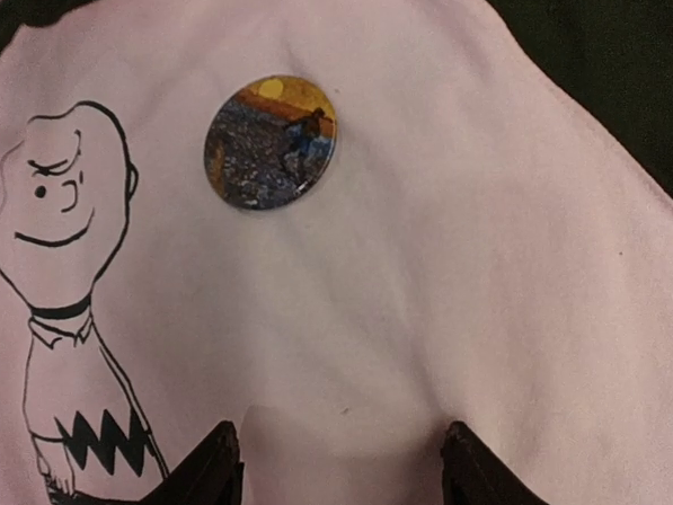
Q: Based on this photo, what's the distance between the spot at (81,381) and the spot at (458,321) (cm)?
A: 13.1 centimetres
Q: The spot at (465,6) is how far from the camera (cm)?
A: 10.4 centimetres
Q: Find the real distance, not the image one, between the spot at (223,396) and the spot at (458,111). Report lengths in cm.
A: 10.8 centimetres
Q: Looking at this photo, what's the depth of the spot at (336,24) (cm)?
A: 11.3 centimetres
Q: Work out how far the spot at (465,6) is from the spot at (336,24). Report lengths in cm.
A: 4.4 centimetres
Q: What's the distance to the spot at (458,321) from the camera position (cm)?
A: 9.6 centimetres
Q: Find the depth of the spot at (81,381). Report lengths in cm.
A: 11.6 centimetres
